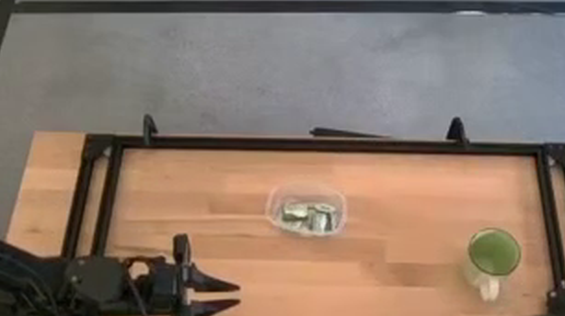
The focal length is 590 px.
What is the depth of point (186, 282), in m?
0.863
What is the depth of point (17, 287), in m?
0.884
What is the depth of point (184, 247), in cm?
86.2
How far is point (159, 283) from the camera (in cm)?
78.2
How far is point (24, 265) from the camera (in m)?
0.806
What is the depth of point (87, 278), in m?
0.757
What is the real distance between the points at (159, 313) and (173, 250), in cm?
9.3
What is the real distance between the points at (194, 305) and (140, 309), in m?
0.077
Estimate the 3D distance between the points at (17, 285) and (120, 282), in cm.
21.8
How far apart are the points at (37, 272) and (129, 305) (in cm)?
13.3
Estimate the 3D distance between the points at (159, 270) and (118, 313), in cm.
10.6
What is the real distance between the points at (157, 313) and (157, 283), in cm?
7.9
